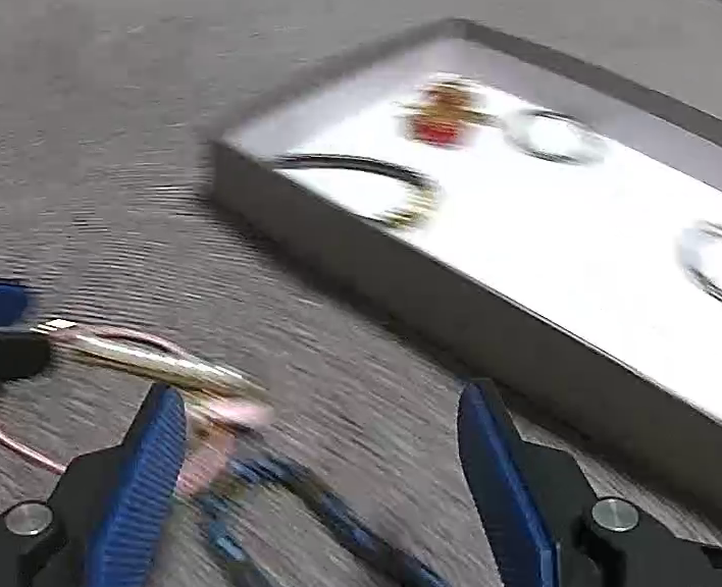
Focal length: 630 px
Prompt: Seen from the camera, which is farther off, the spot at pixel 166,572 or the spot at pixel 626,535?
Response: Of the pair the spot at pixel 166,572 and the spot at pixel 626,535, the one farther out is the spot at pixel 166,572.

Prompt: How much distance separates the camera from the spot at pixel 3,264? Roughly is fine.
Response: Looking through the camera, the spot at pixel 3,264 is about 21cm away.

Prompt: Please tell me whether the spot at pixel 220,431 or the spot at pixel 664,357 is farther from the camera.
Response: In this photo, of the spot at pixel 220,431 and the spot at pixel 664,357, the more distant one is the spot at pixel 664,357.

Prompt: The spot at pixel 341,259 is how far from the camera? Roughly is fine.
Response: The range from the camera to the spot at pixel 341,259 is 21cm.

